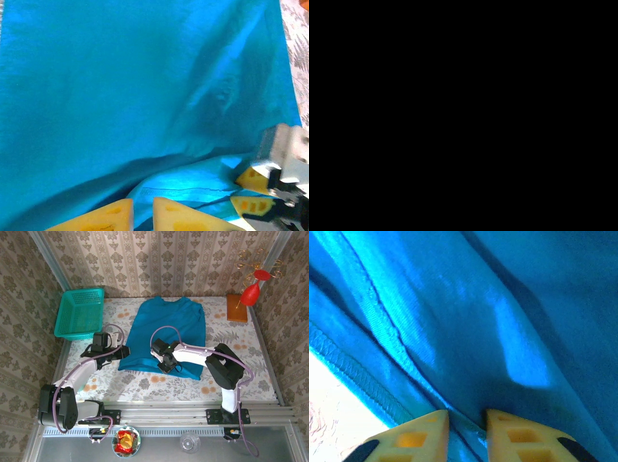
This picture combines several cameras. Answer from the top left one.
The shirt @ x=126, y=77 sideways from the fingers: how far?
Left: 0.015 metres.
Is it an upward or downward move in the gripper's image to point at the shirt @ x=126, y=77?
Up.
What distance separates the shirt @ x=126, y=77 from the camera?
Around 0.217 metres.
